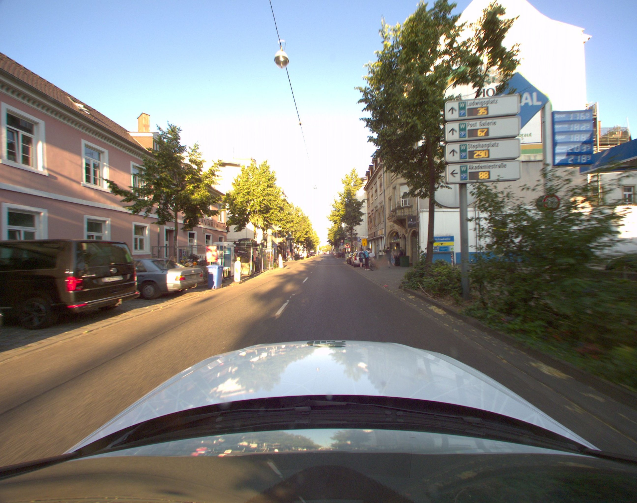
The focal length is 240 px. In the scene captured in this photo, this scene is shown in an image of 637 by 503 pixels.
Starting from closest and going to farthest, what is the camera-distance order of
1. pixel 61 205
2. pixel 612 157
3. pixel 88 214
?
pixel 612 157, pixel 61 205, pixel 88 214

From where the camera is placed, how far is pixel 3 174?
9157mm

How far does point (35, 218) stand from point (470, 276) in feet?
55.6

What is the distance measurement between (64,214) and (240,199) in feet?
39.6

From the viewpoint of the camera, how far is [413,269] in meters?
9.13

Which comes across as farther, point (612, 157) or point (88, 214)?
point (88, 214)

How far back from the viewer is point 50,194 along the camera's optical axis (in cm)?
1064

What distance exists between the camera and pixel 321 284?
37.3 ft

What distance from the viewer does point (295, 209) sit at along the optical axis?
5134 centimetres

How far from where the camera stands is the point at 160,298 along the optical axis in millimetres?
8362

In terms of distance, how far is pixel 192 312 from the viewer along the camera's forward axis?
6.47 meters

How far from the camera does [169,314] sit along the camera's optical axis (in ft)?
20.7

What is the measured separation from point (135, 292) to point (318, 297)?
17.4ft

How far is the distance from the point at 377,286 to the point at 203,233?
19.8 metres

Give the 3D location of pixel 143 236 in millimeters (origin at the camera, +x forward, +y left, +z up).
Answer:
(16329, 12265, 945)

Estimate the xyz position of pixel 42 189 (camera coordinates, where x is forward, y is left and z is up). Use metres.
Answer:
(10.39, 12.22, 2.62)

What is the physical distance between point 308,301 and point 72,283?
555 cm

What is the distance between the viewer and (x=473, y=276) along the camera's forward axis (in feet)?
18.5

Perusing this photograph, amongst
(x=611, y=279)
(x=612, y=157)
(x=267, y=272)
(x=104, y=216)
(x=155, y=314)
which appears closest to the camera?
(x=611, y=279)

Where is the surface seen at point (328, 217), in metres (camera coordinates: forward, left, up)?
(33.59, -0.82, 4.51)

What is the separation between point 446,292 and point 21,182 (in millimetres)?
16549

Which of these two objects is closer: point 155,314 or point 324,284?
point 155,314

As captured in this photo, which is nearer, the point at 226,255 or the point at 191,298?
the point at 191,298
